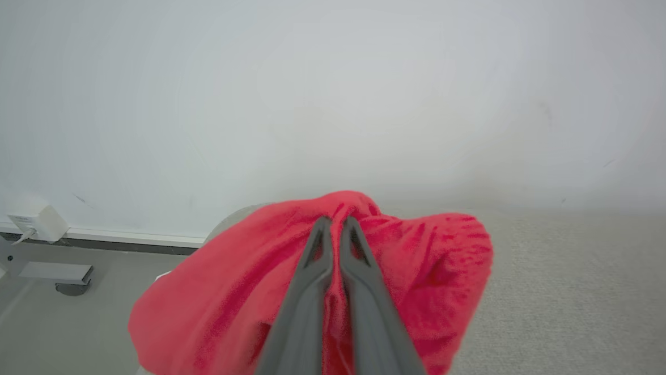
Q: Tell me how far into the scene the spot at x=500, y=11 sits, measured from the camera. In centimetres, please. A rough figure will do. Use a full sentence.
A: From the viewpoint of this photo, the spot at x=500, y=11 is 35 cm away.
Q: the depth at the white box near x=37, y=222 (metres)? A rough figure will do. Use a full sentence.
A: The range from the camera to the white box near x=37, y=222 is 0.63 m.
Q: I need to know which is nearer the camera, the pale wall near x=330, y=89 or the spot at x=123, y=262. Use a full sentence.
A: Looking at the pale wall near x=330, y=89 and the spot at x=123, y=262, the camera sits closer to the pale wall near x=330, y=89.
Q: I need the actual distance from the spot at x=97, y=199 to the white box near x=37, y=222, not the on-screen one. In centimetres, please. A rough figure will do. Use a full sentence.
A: A straight line from the spot at x=97, y=199 to the white box near x=37, y=222 would be 21 cm long.
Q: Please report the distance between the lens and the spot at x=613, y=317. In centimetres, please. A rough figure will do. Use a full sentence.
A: Looking through the camera, the spot at x=613, y=317 is about 23 cm away.
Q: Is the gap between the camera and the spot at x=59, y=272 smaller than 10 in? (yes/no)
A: no
